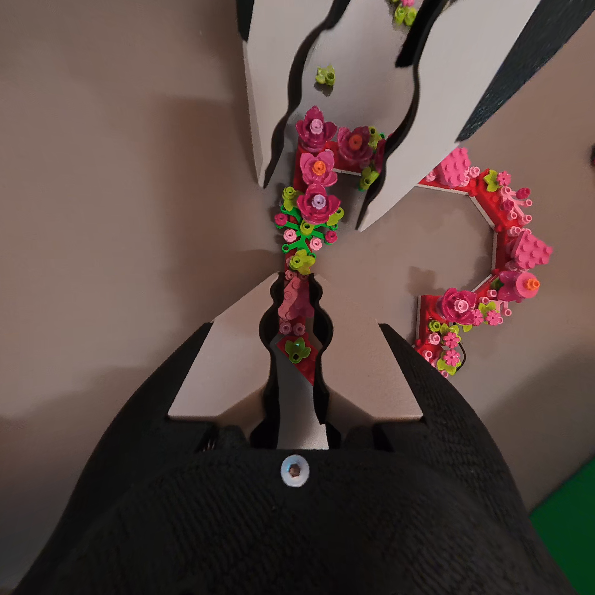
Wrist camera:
**Question:** Is it more than 400 mm from the camera to the desk at (128,193)? (yes/no)
**Answer:** no

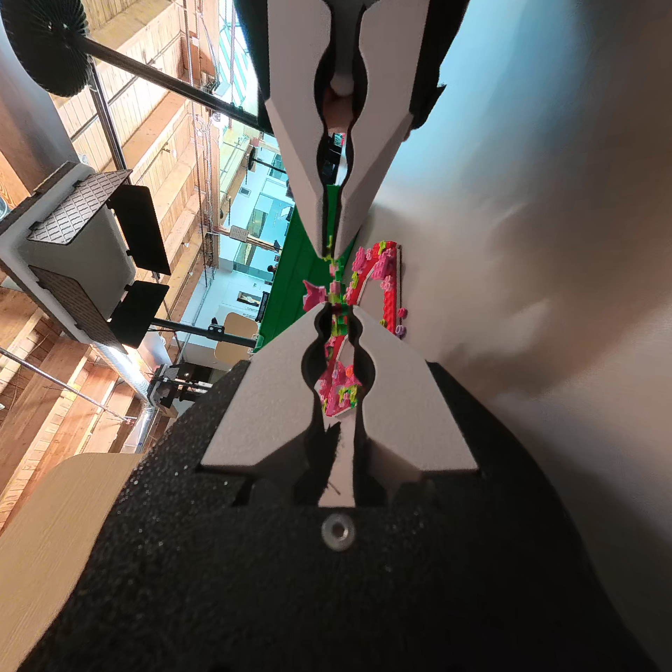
**Question:** Is it more than 90 mm from the camera to the point at (275,525)? (yes/no)
**Answer:** no

